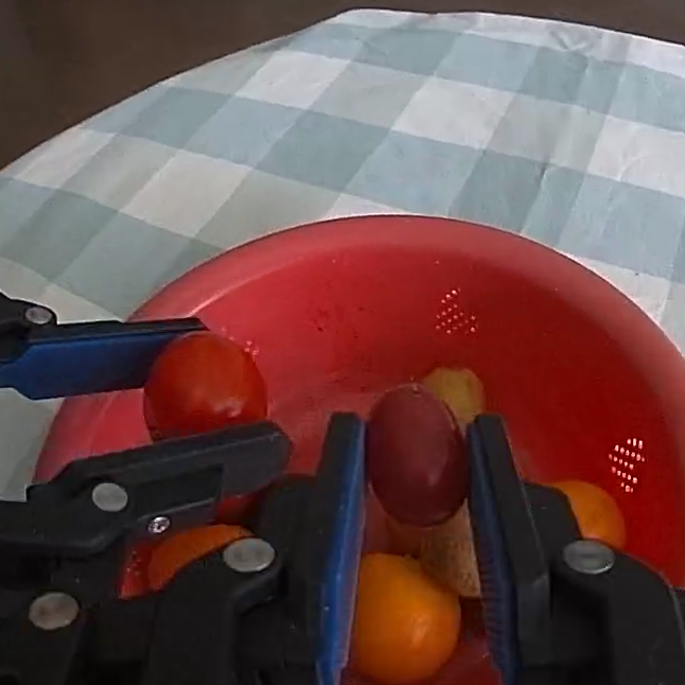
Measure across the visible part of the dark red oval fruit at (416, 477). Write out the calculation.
Actual size ≈ 2.8 cm
Edge pixels: (411, 384), (420, 529)
Size in the image = √((420 − 411)² + (529 − 384)²) = 145 px
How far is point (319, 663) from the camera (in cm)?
6.9
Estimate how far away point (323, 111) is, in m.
0.361
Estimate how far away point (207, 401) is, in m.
0.144
